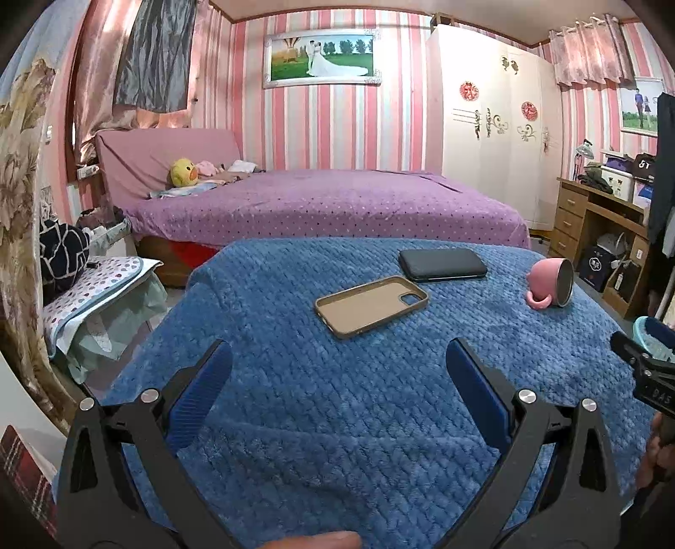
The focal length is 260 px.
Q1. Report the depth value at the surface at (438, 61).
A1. Its depth is about 1808 mm.

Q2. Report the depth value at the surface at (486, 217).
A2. Its depth is about 974 mm.

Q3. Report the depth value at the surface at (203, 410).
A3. Its depth is about 76 mm.

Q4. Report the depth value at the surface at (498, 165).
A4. Its depth is about 2066 mm.

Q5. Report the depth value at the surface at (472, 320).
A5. Its depth is about 305 mm.

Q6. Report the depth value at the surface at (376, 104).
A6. Its depth is about 2447 mm.

